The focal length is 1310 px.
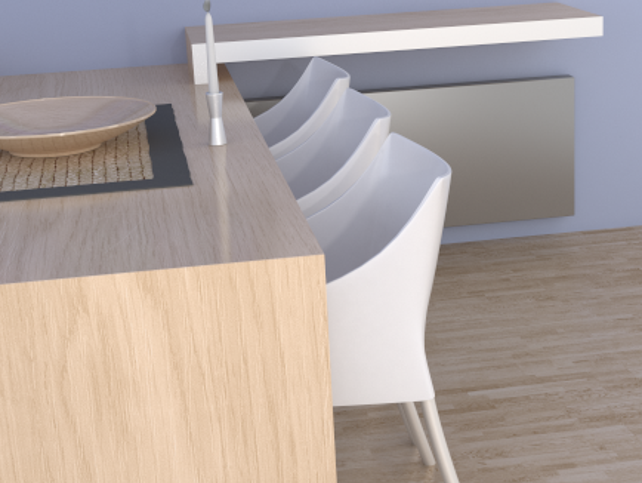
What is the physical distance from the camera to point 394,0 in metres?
4.47

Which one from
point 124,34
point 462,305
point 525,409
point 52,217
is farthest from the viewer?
point 124,34

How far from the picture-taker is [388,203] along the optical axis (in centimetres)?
280

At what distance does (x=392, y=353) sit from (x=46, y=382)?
0.64 metres

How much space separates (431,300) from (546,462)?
120 cm

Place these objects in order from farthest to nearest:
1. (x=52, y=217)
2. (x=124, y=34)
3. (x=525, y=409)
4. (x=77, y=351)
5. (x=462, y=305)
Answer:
(x=124, y=34)
(x=462, y=305)
(x=525, y=409)
(x=52, y=217)
(x=77, y=351)

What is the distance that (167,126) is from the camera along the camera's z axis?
11.0ft

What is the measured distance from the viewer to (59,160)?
9.94 ft

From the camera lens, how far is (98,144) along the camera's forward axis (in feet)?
10.3

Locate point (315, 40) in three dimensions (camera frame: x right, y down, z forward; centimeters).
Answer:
(-2, -61, 401)

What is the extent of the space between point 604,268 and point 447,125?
2.39 feet

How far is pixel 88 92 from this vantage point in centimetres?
395

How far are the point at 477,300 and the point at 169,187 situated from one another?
1641 mm

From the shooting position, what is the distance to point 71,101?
3.37m

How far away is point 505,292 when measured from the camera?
4183 mm

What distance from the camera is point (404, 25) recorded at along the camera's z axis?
413cm

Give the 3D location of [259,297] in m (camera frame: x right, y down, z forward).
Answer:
(-0.10, 0.09, 2.22)

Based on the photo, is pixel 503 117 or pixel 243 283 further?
pixel 503 117

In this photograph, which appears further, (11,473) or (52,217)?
(52,217)

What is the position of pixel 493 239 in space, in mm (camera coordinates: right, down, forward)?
(628, -8, 4760)

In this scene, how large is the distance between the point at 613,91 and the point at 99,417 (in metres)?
2.94

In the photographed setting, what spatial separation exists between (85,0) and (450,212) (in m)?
1.44

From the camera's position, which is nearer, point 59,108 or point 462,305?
point 59,108
